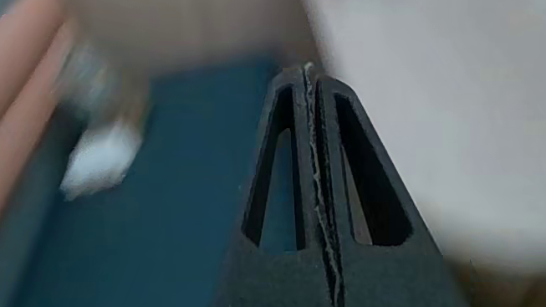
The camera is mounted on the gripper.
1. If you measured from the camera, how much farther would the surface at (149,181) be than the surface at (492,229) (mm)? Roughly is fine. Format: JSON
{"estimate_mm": 647}
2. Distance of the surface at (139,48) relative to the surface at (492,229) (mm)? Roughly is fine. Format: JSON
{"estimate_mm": 1272}
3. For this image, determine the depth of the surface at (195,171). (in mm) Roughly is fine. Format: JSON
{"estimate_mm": 1129}
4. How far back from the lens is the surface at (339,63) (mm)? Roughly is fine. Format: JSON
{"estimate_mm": 800}
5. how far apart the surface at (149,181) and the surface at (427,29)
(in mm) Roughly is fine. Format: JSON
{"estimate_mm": 631}
